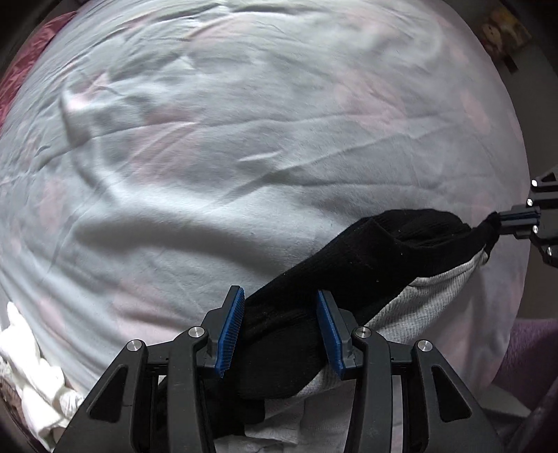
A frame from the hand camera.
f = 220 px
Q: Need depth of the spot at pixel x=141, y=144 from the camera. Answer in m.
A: 0.143 m.
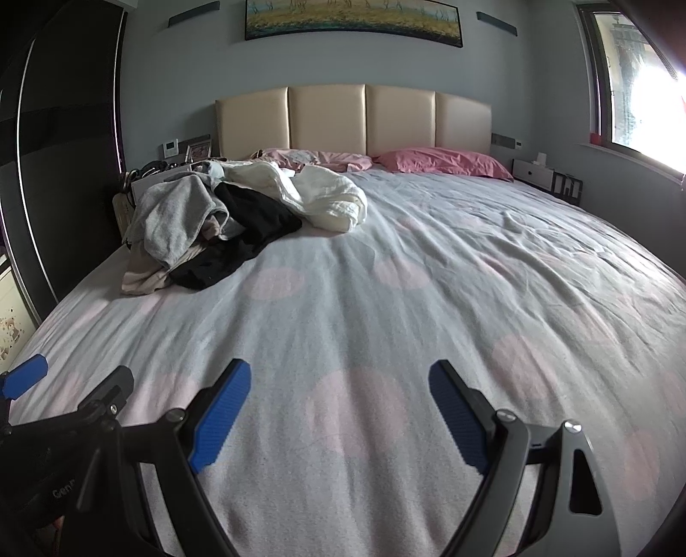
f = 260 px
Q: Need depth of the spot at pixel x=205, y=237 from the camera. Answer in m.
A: 0.349 m.
